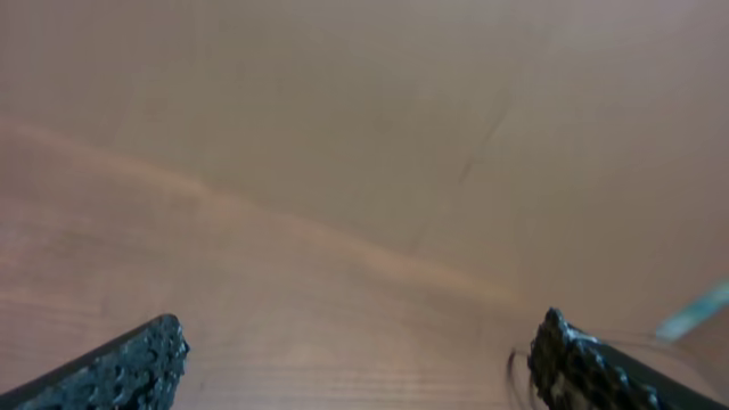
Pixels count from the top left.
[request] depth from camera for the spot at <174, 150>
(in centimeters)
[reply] roughly 54.8 cm
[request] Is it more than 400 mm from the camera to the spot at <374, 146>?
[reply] yes
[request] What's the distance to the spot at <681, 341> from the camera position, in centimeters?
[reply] roughly 86.7 cm
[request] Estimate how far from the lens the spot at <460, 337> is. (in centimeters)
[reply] roughly 55.5 cm
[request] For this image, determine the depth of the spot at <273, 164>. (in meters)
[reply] roughly 0.572 m
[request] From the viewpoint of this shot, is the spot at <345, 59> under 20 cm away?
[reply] no
